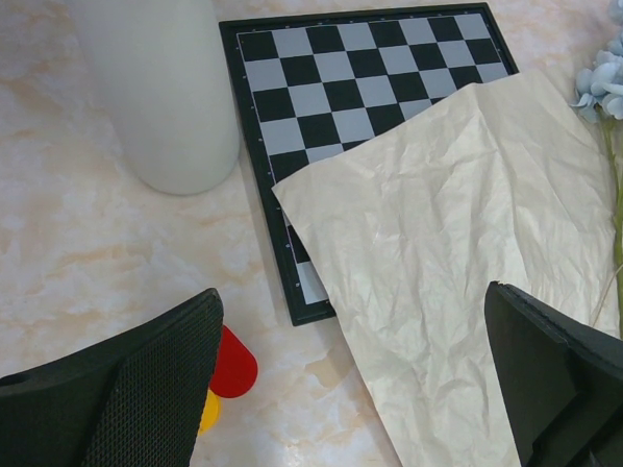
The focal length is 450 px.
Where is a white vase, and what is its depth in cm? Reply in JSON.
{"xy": [148, 33], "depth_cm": 24.0}
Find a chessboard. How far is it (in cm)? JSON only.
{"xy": [338, 75], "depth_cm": 46.1}
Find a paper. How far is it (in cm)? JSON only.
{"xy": [460, 203], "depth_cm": 40.9}
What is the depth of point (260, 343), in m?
0.380
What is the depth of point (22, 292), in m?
0.357
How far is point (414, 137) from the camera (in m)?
0.419
